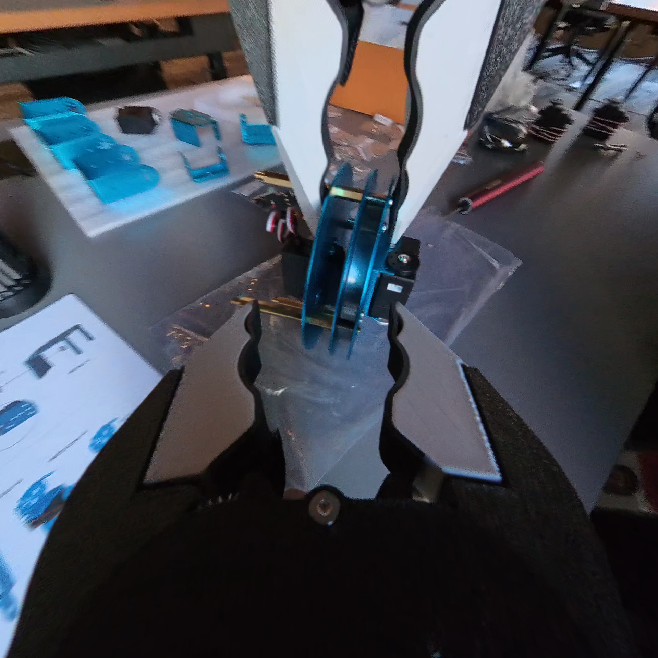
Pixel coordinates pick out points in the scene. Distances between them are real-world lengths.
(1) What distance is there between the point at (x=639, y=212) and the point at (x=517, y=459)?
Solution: 49.1 cm
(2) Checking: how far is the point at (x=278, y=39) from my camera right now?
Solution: 9.4 cm
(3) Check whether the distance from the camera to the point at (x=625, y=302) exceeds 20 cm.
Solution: yep
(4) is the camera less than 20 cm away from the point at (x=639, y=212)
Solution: nope
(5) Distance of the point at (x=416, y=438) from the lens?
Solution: 6.8 cm
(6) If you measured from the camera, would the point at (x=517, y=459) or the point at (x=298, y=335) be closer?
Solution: the point at (x=517, y=459)
